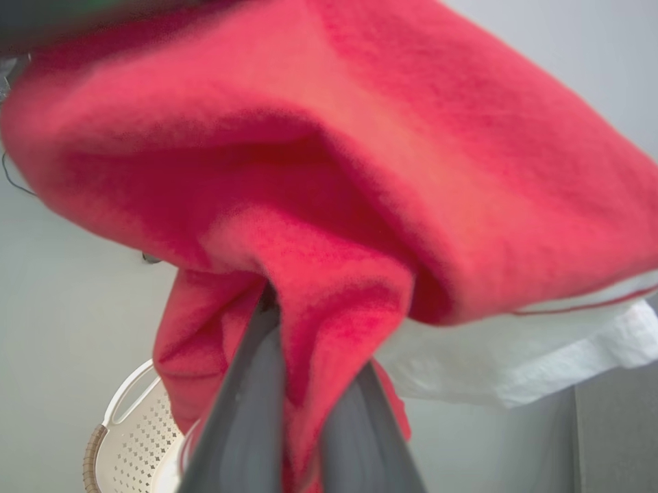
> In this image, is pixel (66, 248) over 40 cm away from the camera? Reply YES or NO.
YES
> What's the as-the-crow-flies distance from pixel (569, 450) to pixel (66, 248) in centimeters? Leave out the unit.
116.9
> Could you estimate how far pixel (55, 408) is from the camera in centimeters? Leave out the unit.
53.0
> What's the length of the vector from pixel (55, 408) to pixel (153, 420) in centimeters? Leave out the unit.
24.6
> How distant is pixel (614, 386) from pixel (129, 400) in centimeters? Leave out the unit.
56.7
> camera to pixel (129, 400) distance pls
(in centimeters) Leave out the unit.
40.5
